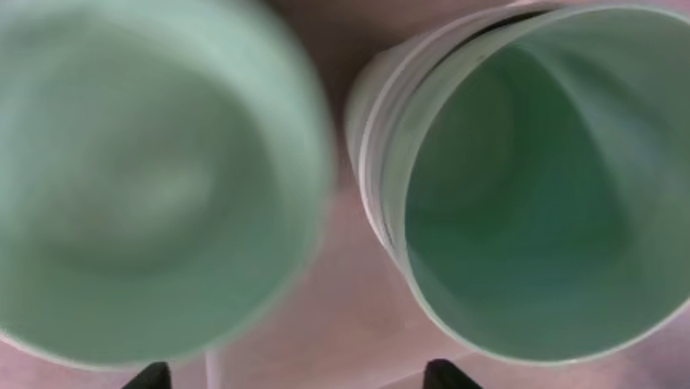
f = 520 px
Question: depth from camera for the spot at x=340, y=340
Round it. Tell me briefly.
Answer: Roughly 26 centimeters.

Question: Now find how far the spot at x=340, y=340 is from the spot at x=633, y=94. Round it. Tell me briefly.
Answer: The distance is about 18 centimeters.

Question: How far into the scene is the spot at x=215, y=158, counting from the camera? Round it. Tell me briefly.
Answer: Approximately 22 centimeters.

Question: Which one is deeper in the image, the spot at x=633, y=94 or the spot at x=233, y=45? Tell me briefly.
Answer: The spot at x=233, y=45, by depth.

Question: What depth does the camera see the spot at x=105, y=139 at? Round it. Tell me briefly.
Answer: 21 centimeters from the camera.

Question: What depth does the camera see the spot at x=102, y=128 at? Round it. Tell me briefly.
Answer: I'd estimate 21 centimeters.

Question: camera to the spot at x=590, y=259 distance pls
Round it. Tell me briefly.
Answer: About 15 centimeters from the camera.

